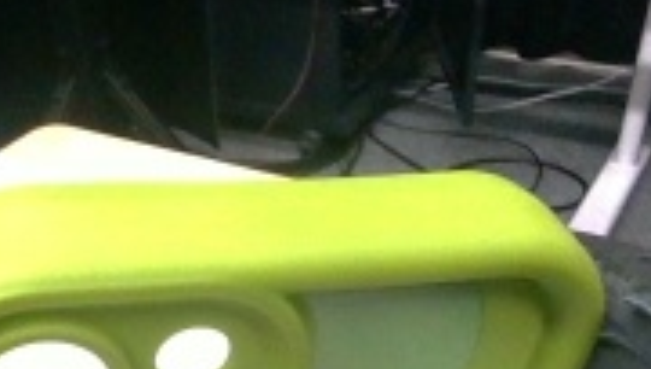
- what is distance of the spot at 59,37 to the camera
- I'd estimate 5.1 feet.
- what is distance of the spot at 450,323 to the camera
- I'd estimate 0.3 feet.
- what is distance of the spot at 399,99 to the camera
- I'd estimate 7.0 feet.
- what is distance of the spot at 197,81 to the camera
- I'd estimate 5.3 feet.
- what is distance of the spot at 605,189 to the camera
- I'd estimate 5.6 feet.
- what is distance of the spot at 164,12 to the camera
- I'd estimate 5.1 feet.
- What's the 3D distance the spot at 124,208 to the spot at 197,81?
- roughly 5.2 feet
